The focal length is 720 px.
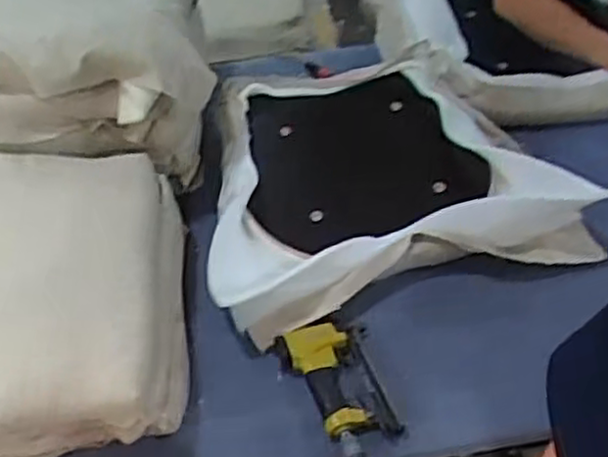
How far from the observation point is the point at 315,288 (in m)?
1.100

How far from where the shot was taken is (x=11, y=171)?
111.0 cm

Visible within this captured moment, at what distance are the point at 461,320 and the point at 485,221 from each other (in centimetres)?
16.8

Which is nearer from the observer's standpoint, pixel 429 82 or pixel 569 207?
pixel 569 207

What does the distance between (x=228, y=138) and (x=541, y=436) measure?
2.400 ft

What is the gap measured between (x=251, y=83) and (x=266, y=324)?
20.89 inches

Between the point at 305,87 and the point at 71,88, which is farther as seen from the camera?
the point at 305,87

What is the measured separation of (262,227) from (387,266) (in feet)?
0.712

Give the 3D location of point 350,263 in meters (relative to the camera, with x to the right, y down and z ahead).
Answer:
(0.070, 0.053, 1.116)

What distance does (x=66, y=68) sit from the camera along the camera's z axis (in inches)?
43.96

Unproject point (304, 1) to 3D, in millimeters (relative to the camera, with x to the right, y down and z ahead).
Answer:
(3, -873, 2787)

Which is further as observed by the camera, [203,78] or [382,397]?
[203,78]

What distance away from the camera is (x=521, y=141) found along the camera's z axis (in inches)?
54.41

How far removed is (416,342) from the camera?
1.107 metres

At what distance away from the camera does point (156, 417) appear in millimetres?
933

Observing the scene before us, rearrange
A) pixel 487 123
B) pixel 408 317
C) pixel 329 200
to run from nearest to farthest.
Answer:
pixel 408 317
pixel 329 200
pixel 487 123

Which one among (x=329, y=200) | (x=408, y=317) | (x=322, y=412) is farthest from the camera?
(x=329, y=200)

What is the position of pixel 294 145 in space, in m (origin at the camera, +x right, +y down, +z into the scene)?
(-0.018, -0.154, 1.345)

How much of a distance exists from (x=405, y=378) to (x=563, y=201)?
393 millimetres

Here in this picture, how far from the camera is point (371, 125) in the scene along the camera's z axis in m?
1.366

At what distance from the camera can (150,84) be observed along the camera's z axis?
3.750 ft

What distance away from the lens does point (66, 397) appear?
87.7 cm

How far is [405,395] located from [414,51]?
2.307 feet
